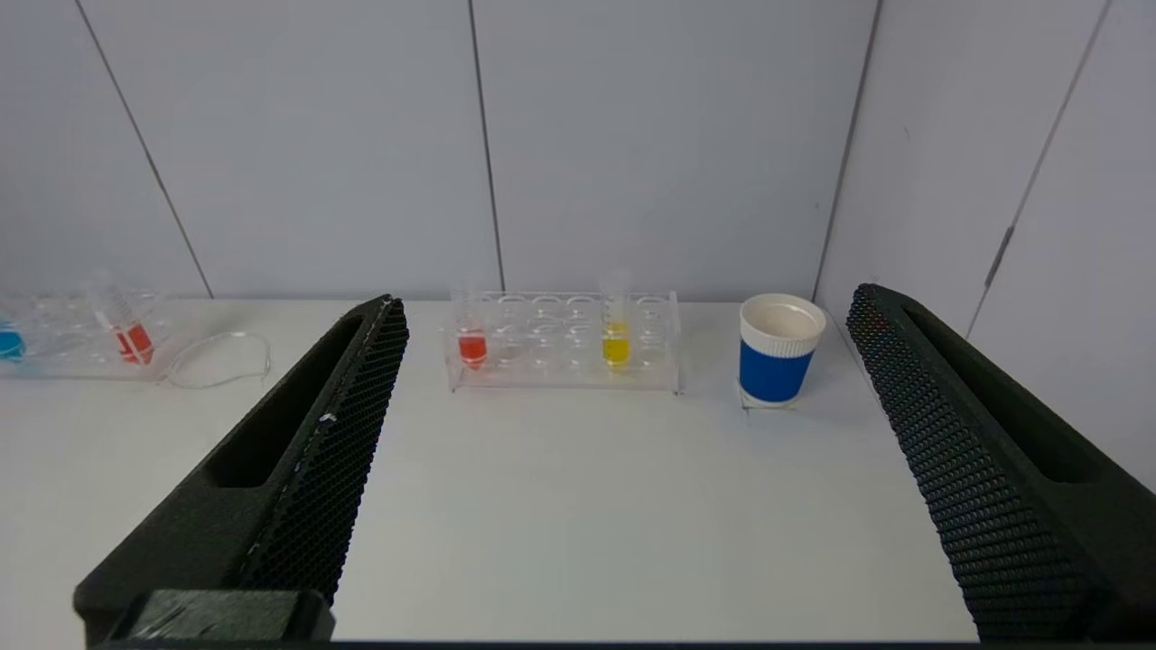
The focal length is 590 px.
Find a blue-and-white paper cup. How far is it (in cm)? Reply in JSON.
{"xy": [784, 321], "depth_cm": 56.0}
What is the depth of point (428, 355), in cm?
65.9
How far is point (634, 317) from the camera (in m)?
0.693
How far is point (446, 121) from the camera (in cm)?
63.6
